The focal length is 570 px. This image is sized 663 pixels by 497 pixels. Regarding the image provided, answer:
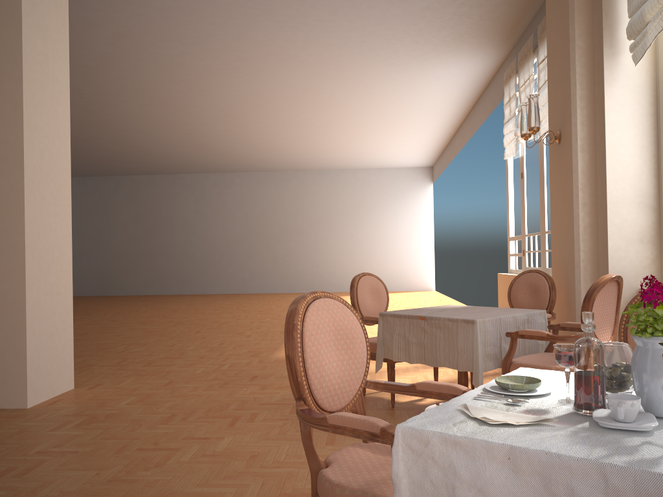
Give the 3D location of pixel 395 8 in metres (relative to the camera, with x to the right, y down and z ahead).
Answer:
(0.76, -2.92, 6.78)

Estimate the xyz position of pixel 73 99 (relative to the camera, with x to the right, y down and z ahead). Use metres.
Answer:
(-4.63, -2.79, 10.29)

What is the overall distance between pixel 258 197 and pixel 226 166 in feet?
5.30

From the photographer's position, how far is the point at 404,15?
275 inches

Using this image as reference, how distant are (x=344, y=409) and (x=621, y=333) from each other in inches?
42.1

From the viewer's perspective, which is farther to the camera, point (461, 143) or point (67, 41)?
point (461, 143)

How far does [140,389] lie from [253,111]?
25.2ft

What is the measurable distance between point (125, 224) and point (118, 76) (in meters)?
10.8

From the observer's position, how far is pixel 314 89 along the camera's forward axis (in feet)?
32.6

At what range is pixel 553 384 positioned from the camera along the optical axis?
1.57 meters

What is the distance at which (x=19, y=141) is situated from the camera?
4.17 metres

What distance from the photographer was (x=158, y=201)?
19092 millimetres

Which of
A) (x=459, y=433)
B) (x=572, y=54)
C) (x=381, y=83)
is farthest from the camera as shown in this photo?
(x=381, y=83)

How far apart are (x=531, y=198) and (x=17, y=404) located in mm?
5802

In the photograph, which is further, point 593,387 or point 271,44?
point 271,44

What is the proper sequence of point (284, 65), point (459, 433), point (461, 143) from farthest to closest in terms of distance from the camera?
point (461, 143), point (284, 65), point (459, 433)

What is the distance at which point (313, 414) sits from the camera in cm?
159

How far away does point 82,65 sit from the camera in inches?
335

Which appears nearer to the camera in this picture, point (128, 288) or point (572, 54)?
point (572, 54)

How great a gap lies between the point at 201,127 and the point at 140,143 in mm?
2496

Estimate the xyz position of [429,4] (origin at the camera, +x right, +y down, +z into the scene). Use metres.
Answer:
(1.14, -2.93, 6.70)

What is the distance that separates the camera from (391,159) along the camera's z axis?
17047 mm

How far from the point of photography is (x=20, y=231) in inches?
164
